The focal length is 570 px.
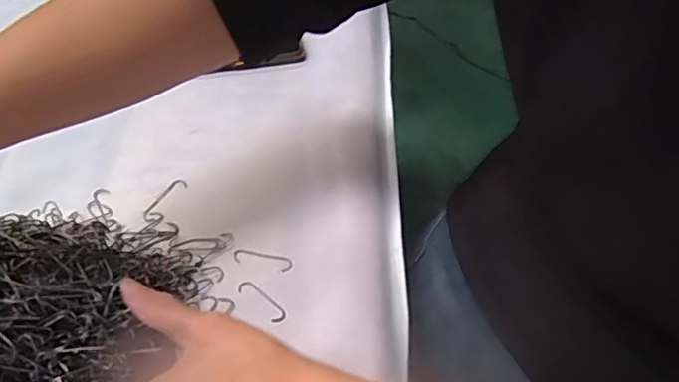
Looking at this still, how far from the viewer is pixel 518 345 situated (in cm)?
39.2

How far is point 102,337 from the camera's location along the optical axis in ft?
1.093

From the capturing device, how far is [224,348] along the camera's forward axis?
306 mm

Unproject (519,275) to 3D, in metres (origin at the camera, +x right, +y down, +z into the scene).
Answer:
(0.122, 0.057, 0.387)

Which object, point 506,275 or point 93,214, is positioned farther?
point 93,214

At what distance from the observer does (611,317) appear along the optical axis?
0.334 meters

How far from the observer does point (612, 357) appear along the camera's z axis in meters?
0.343

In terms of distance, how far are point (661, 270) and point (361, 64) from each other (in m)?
0.327

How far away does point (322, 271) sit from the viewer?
1.363ft

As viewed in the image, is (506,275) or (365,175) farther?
(365,175)

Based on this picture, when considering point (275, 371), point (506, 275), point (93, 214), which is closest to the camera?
point (275, 371)

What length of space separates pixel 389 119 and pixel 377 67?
5.9 cm

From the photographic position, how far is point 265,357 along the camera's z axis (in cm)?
30.3

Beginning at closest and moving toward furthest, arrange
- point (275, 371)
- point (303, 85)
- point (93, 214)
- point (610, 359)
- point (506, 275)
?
point (275, 371)
point (610, 359)
point (506, 275)
point (93, 214)
point (303, 85)

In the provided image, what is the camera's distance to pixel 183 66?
0.334 metres

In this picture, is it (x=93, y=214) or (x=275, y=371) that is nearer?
(x=275, y=371)

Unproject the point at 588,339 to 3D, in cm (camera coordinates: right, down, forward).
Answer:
(15.4, 9.2, 35.4)

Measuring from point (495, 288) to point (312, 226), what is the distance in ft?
0.468

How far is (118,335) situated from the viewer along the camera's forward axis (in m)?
0.337

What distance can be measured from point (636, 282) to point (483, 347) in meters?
0.131

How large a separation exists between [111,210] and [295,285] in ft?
0.517

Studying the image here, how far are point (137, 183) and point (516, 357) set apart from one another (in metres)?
0.315

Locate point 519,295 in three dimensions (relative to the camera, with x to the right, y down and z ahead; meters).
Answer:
(0.121, 0.071, 0.387)
